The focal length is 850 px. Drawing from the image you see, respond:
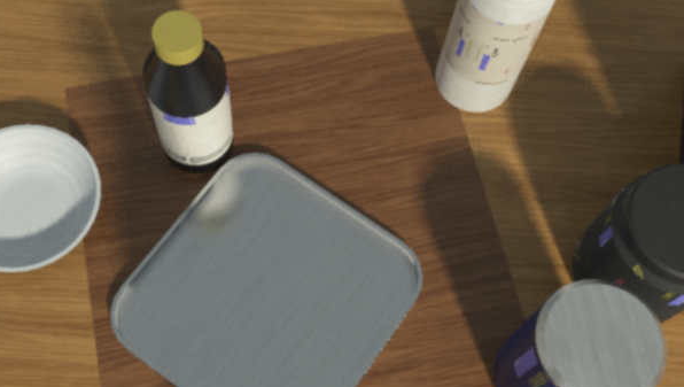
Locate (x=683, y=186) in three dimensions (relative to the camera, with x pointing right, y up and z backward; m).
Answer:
(0.208, 0.004, -0.535)

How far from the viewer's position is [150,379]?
1.856 ft

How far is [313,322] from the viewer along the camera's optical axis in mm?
586

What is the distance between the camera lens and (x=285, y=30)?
684 mm

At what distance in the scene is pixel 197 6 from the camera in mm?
688

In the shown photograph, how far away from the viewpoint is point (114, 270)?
0.594 metres

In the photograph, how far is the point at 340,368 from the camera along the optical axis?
1.886ft

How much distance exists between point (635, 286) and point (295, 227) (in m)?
0.230

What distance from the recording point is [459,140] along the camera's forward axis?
654mm

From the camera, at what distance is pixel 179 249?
0.601 m

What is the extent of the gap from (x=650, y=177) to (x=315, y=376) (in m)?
0.249

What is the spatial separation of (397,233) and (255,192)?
0.355ft

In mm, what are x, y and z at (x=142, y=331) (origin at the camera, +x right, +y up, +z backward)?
(-137, -95, -575)
